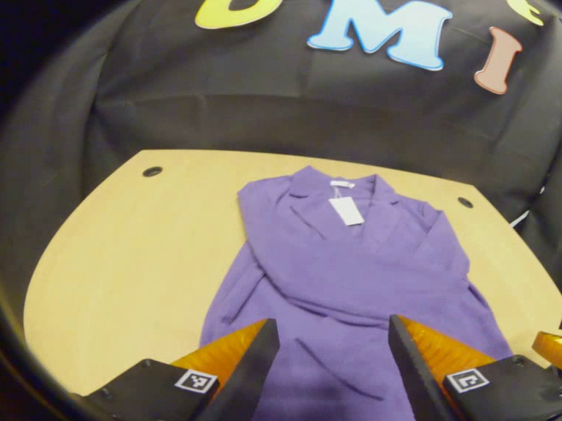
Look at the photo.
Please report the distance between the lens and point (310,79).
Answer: Approximately 571mm.
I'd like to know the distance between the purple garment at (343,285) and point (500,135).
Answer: Approximately 820mm.
